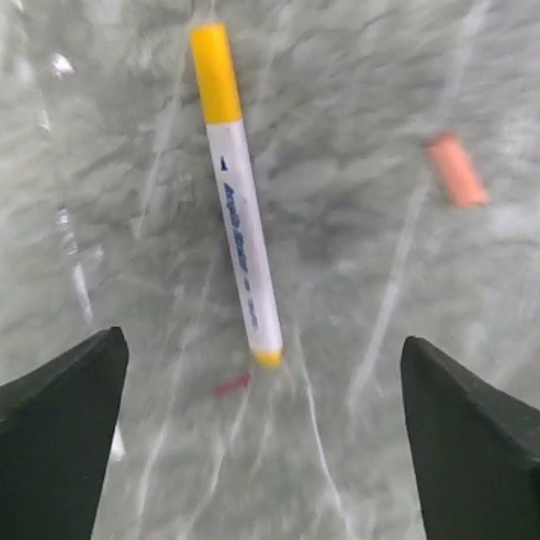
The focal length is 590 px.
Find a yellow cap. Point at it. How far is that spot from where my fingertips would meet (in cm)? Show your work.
Where the fingertips would meet: pixel (264, 348), depth ~ 14.9 cm
Yellow cap: pixel (207, 40), depth ~ 18.6 cm
Ahead = object depth - fingertip depth = 18.6 - 14.9 = 3.7 cm
Right of the fingertips ~ -1.9 cm
Down from the fingertips ~ -9.3 cm
Straight-line distance = sqrt(ahead**2 + right**2 + down**2) = sqrt(3.7**2 + (-1.9)**2 + (-9.3)**2) = 10.2 cm
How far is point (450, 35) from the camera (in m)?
0.224
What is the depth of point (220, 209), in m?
0.213
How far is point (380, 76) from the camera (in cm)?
21.9
